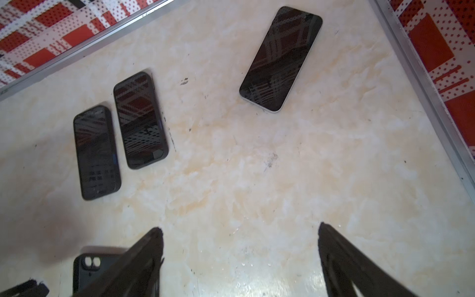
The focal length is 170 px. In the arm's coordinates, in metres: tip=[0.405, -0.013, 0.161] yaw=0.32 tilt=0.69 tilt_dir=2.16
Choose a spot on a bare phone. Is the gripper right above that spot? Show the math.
Bare phone: pixel (280, 59)
Where the gripper would land: (260, 204)
Gap right in the picture ≈ 0.037 m
Gap up in the picture ≈ 0.196 m
Picture right, in the arm's axes = (cos(yaw), sin(yaw)) = (cos(0.32), sin(0.32)) = (0.949, 0.315)
Picture up, in the arm's axes = (-sin(yaw), cos(yaw)) = (-0.315, 0.949)
Move = gap right * picture right + gap up * picture up = 0.037 * (0.949, 0.315) + 0.196 * (-0.315, 0.949) = (-0.027, 0.198) m
New position = tip + move = (0.405, -0.013) + (-0.027, 0.198) = (0.378, 0.185) m
Distance to move = sqrt((-0.027)^2 + 0.198^2) = 0.200 m
Lined up (within 0.02 m)? 0.200 >= 0.02, so no
